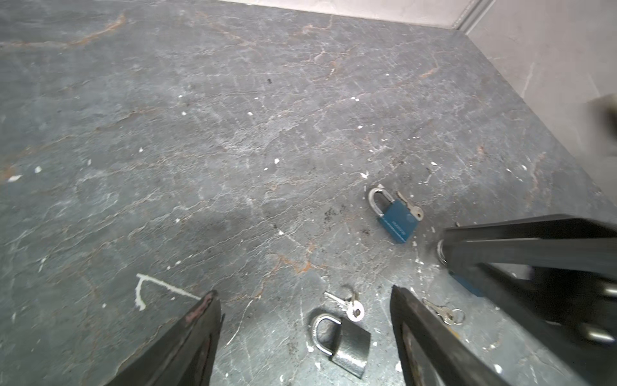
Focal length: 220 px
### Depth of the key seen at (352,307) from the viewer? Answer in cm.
20.3 centimeters

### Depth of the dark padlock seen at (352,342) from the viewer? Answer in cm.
18.0 centimeters

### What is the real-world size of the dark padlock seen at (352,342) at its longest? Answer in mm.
52 millimeters

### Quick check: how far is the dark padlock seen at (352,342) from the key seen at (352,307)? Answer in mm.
27 millimeters

